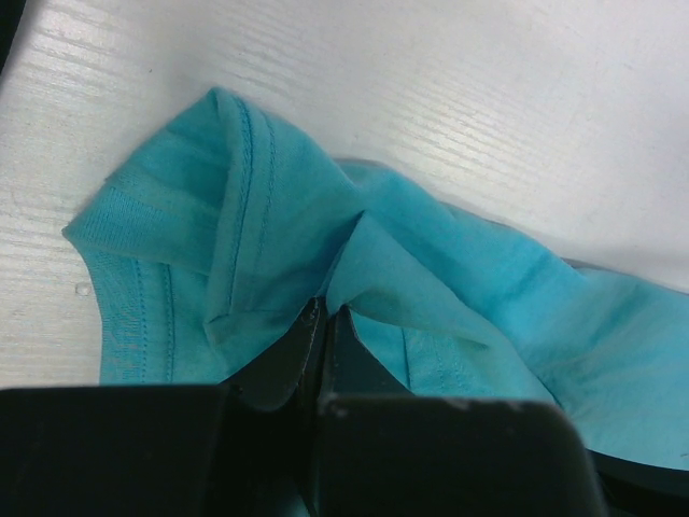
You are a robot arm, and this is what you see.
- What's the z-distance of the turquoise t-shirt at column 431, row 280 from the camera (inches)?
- Around 6.4 in.
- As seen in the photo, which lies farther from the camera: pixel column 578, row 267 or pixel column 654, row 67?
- Pixel column 578, row 267 lies farther out.
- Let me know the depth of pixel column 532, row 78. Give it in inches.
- Maybe 6.0 in.
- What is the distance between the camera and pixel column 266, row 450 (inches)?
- Maybe 2.0 in.
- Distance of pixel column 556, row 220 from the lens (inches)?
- Approximately 7.3 in.
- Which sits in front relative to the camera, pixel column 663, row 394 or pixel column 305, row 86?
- Pixel column 305, row 86 is the nearer one.
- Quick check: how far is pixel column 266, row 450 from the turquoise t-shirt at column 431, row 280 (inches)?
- It's about 4.8 in.
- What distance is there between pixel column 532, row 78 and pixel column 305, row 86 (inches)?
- About 3.3 in.
